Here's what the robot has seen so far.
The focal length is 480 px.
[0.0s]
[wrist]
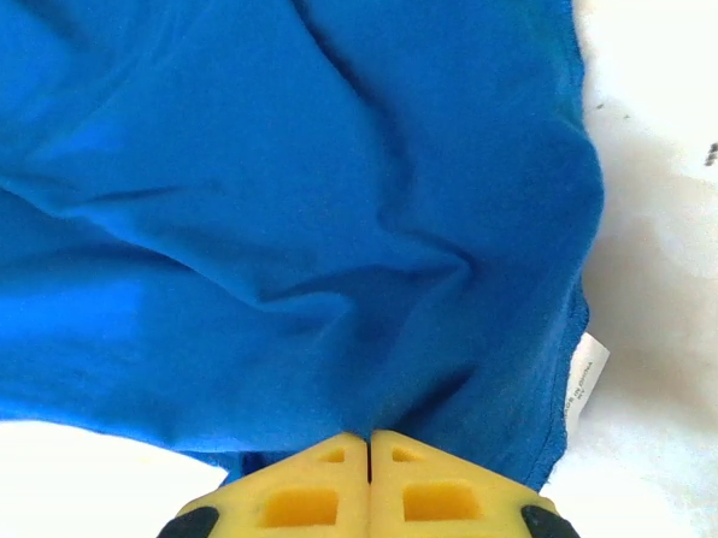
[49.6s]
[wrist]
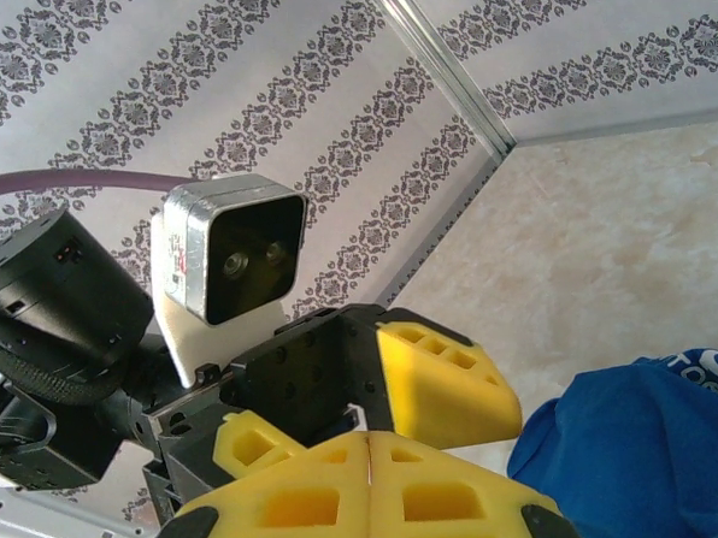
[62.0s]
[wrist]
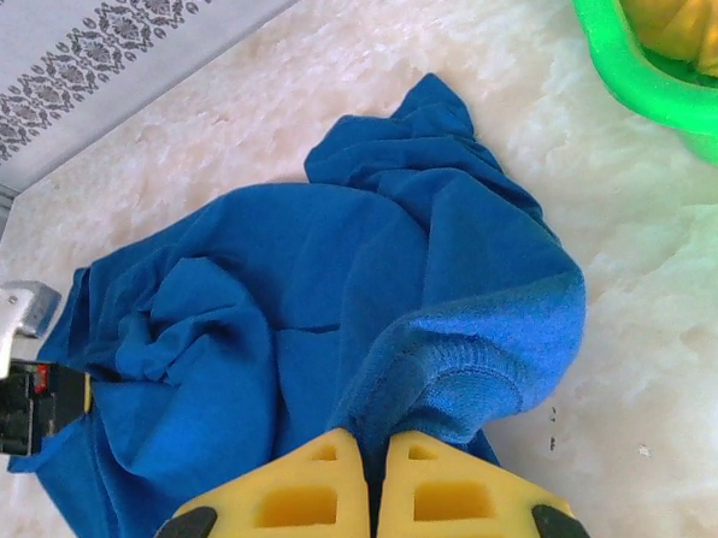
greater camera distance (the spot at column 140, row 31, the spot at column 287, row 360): the spot at column 140, row 31
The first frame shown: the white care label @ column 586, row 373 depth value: 144 millimetres
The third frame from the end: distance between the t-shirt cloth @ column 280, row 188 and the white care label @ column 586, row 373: 128 millimetres
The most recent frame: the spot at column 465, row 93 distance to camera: 346 millimetres
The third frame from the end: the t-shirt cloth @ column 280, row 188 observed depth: 189 millimetres
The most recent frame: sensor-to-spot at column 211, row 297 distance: 365 millimetres
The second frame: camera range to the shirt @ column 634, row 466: 296 millimetres
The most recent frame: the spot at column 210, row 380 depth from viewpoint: 323 millimetres
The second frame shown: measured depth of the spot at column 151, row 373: 203 millimetres
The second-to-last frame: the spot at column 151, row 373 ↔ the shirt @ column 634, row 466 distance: 293 millimetres
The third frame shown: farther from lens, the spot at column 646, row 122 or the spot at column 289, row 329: the spot at column 289, row 329
